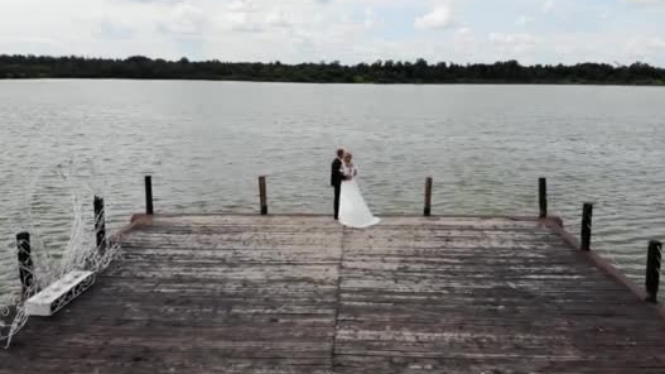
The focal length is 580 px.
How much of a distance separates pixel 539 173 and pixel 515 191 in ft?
17.5

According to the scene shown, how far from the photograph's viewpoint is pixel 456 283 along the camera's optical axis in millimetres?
10375

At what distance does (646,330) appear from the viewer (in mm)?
8378

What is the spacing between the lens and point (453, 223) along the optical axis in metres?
14.6

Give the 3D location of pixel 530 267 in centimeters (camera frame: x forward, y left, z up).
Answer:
(1134, -393, -159)

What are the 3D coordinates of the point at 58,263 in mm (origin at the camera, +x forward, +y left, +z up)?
(12480, 5798, -1617)

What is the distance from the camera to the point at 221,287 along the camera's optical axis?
33.7ft

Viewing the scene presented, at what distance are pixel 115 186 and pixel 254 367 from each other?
21.7 metres

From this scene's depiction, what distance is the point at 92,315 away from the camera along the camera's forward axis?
9078 mm

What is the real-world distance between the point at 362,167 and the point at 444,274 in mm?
22057

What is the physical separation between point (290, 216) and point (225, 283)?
500 cm

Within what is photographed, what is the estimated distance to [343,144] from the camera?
143ft

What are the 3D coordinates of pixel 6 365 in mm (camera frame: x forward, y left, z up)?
(7555, 4149, -2277)

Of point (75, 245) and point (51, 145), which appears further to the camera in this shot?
point (51, 145)

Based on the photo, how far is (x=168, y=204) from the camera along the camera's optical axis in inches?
956

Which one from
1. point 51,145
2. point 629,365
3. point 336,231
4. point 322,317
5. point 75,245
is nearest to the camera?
point 629,365

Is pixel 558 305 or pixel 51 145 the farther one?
pixel 51 145

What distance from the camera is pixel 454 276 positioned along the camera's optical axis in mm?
10779

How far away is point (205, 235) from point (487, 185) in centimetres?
1778

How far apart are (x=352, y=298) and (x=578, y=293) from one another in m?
3.93

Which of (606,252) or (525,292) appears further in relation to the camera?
(606,252)

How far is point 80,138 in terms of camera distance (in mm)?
45628

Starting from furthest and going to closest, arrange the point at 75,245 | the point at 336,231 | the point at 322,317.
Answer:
the point at 336,231 > the point at 75,245 > the point at 322,317
